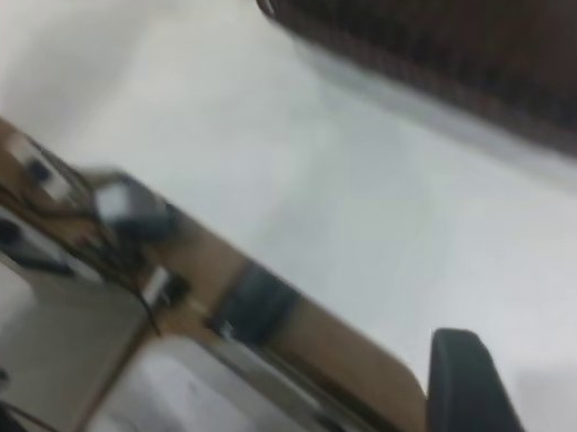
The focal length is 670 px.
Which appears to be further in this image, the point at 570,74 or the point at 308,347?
the point at 308,347

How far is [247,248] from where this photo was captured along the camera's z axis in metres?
0.57

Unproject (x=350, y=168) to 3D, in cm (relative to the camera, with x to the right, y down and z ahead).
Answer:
(5.1, -4.0, 55.7)

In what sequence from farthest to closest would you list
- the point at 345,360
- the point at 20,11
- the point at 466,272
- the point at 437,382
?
the point at 345,360, the point at 20,11, the point at 466,272, the point at 437,382

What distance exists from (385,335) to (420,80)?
19.2cm

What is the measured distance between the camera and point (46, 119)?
676mm

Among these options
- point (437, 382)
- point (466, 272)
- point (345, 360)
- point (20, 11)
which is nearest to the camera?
point (437, 382)

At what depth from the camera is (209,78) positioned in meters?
0.62

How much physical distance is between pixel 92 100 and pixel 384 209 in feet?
1.03

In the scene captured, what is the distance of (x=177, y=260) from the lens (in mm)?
1510

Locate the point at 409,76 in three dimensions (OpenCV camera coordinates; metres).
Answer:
(0.086, -0.099, 0.480)

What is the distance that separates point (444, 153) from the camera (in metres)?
0.54

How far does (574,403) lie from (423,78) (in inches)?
9.64

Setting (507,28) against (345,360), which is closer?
(507,28)

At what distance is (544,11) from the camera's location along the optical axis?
0.53m

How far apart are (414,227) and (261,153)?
0.489 ft

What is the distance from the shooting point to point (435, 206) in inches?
20.74

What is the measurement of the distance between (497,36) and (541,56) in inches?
1.51

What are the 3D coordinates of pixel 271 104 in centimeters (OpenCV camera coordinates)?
(-1.5, -9.8, 59.6)

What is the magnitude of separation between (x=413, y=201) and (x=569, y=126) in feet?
0.47

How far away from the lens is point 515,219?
0.51 meters

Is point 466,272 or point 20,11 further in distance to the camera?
point 20,11

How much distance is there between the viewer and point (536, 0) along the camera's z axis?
53.4 centimetres
